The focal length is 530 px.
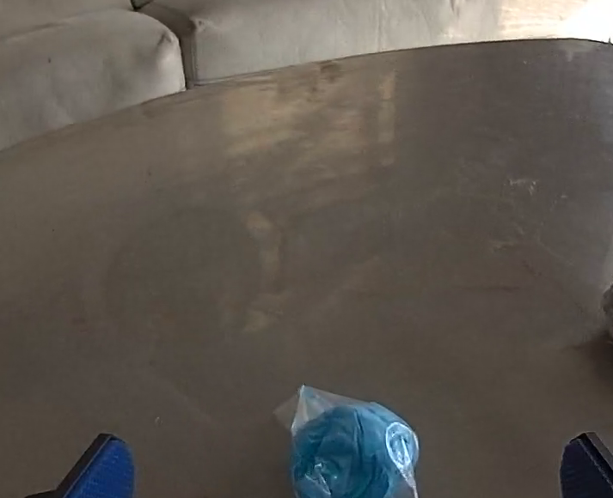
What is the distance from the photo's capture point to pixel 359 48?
122.6cm

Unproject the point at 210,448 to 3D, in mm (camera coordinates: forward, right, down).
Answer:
(185, -37, 73)

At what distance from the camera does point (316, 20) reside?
1157 millimetres

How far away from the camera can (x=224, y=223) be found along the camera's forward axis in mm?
311

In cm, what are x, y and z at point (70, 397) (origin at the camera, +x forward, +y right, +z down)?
(20.8, -10.4, 6.2)

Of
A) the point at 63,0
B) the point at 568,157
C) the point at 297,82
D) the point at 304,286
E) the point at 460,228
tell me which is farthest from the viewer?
the point at 63,0

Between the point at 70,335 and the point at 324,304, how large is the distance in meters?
0.13

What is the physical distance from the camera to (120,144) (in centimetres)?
43.0

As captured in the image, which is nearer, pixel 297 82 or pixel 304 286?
pixel 304 286

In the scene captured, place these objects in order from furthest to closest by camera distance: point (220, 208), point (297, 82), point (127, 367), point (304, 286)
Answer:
point (297, 82)
point (220, 208)
point (304, 286)
point (127, 367)

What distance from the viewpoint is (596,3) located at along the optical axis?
1.49m

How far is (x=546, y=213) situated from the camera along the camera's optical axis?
300mm

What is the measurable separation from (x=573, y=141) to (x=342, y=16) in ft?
3.04

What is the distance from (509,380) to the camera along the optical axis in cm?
20.0

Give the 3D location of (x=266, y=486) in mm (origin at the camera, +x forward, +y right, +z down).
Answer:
(170, -15, 82)

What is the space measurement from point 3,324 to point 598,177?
1.296 feet

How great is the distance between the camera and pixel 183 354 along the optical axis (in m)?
0.23

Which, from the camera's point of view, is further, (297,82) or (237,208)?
(297,82)

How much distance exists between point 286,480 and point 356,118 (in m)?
0.33

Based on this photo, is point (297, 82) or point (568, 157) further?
point (297, 82)

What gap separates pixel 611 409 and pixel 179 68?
1076 mm

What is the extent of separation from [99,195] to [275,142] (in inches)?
5.44

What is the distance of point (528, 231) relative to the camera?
0.936ft
